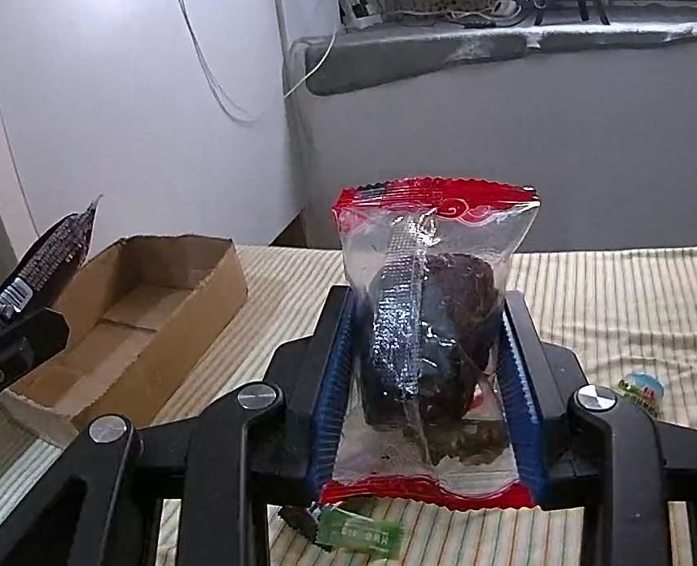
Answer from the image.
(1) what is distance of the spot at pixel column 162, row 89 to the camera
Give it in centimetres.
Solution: Depth: 61.0 cm.
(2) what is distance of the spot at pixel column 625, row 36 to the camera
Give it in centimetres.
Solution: Depth: 65.6 cm.
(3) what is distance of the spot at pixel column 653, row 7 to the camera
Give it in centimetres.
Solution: Depth: 101.5 cm.
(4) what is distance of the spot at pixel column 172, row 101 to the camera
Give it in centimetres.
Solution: Depth: 63.4 cm.
